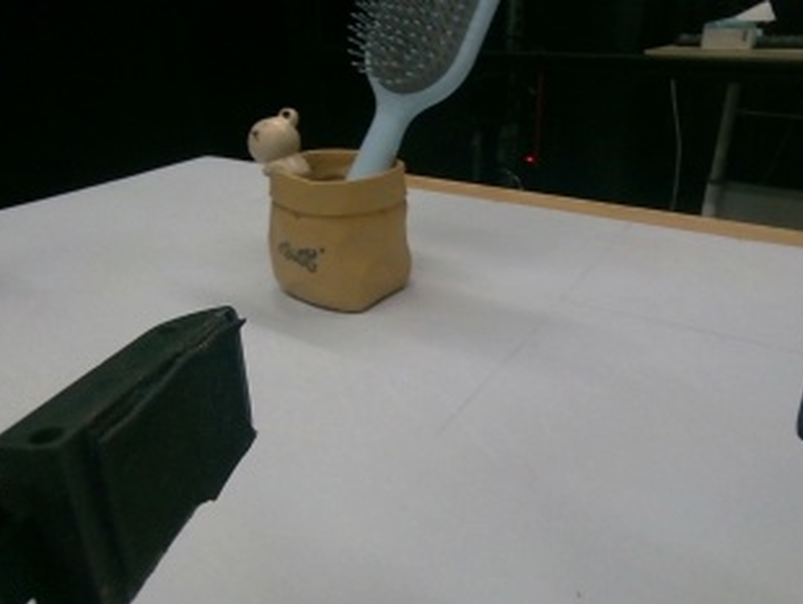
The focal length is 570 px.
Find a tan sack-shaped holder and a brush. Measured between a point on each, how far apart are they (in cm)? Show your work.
Tan sack-shaped holder: pixel (340, 255), depth: about 30.6 cm
Brush: pixel (418, 37), depth: about 30.6 cm
Difference in the image plane: about 12.6 cm
Depth difference = 30.6 - 30.6 = 0.0 cm
Distance = sqrt(difference in the image plane^2 + depth difference^2) = sqrt(12.6^2 + 0.0^2) = 12.6 cm
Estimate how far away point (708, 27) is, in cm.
119.2
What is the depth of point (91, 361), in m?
0.281
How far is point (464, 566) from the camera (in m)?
0.177
